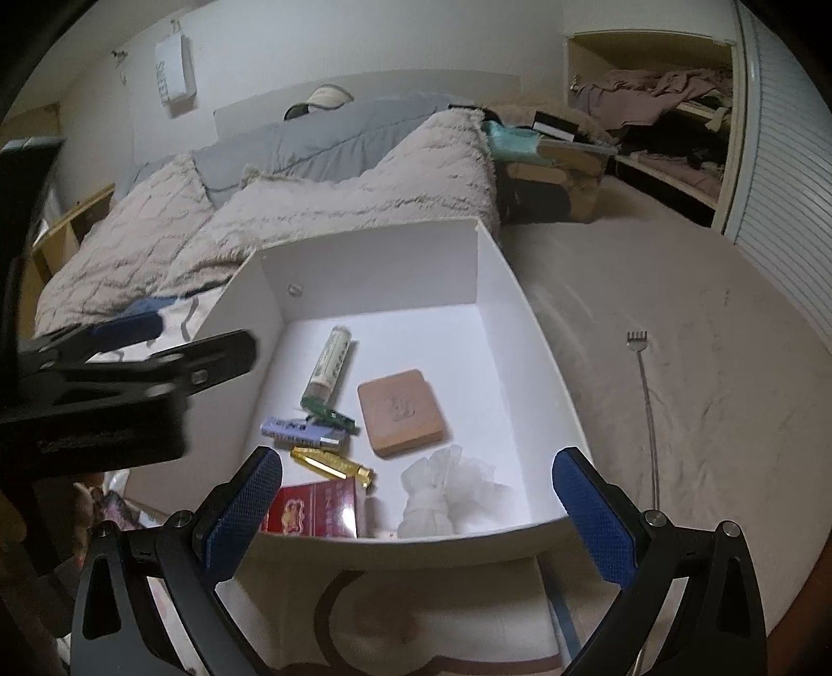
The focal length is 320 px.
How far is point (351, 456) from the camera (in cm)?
26.2
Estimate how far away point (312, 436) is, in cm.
25.6
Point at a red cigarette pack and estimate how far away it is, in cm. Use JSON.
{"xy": [312, 507], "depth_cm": 20.1}
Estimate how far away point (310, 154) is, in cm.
68.2
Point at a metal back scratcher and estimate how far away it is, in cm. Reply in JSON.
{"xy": [645, 395], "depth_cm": 29.0}
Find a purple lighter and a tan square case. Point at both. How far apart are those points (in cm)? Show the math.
Purple lighter: at (302, 430), depth ~ 26.1 cm
Tan square case: at (401, 411), depth ~ 27.3 cm
Gap across the image ~ 8.7 cm
Depth gap = 27.3 - 26.1 = 1.2 cm
Distance = sqrt(gap across the image**2 + depth gap**2) = sqrt(8.7**2 + 1.2**2) = 8.8 cm
